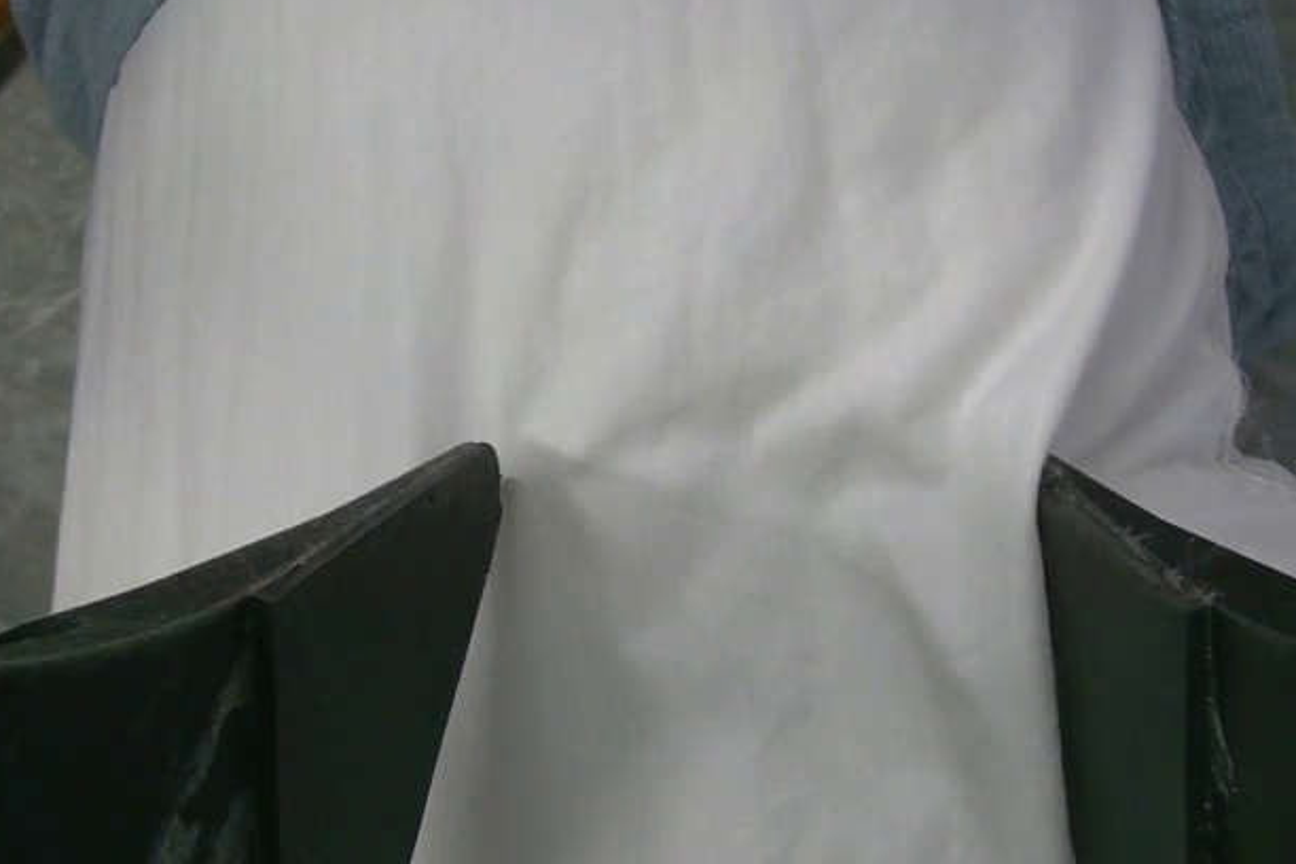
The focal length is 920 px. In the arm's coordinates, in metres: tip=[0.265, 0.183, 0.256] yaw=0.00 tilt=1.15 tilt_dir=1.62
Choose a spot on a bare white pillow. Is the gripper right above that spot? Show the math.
Bare white pillow: pixel (680, 227)
Spot straight below the gripper: (752, 466)
Gap right in the picture ≈ -0.011 m
Gap up in the picture ≈ 0.039 m
Picture right, in the arm's axes = (cos(yaw), sin(yaw)) = (cos(0.00), sin(0.00)) = (1.000, 0.000)
Picture up, in the arm's axes = (-sin(yaw), cos(yaw)) = (0.000, 1.000)
Move = gap right · picture right + gap up · picture up = -0.011 · (1.000, 0.000) + 0.039 · (0.000, 1.000) = (-0.011, 0.039) m
Target = tip + move = (0.265, 0.183) + (-0.011, 0.039) = (0.254, 0.222) m
Length of the move = √((-0.011)² + 0.039²) = 0.041 m
Lined up (within 0.02 m)? 0.041 ≥ 0.02, so no
